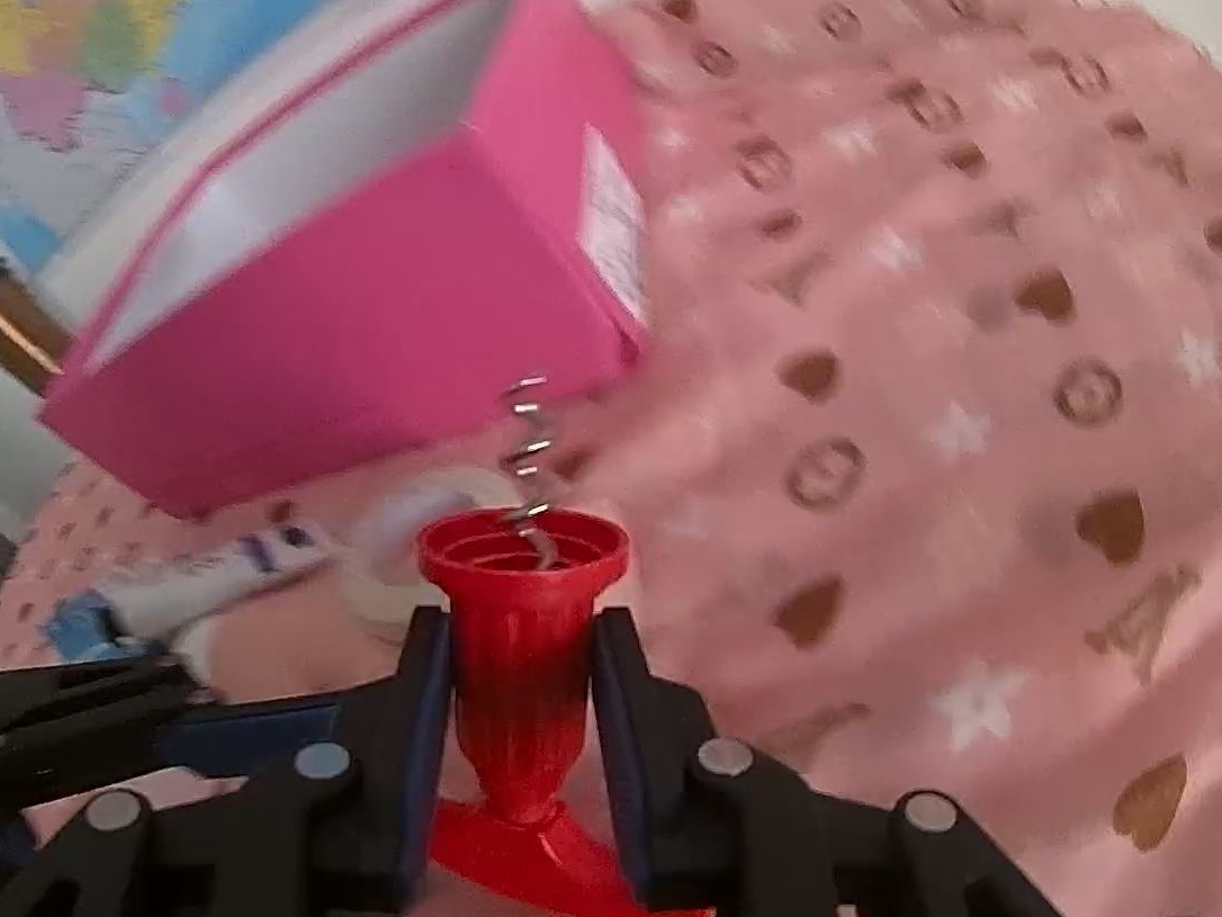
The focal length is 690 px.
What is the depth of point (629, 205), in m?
0.26
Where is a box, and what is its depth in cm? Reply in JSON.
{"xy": [423, 233], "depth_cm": 19.2}
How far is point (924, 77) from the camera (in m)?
0.24
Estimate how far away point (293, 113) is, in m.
0.40
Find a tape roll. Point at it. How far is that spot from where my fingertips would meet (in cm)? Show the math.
Where the fingertips would meet: at (524, 645), depth ~ 12.9 cm
Tape roll: at (379, 547), depth ~ 20.6 cm
Forward = object depth - fingertip depth = 20.6 - 12.9 = 7.7 cm
Right of the fingertips ~ -4.3 cm
Down from the fingertips ~ -0.9 cm
Distance = sqrt(forward**2 + right**2 + down**2) = sqrt(7.7**2 + (-4.3)**2 + (-0.9)**2) = 8.9 cm
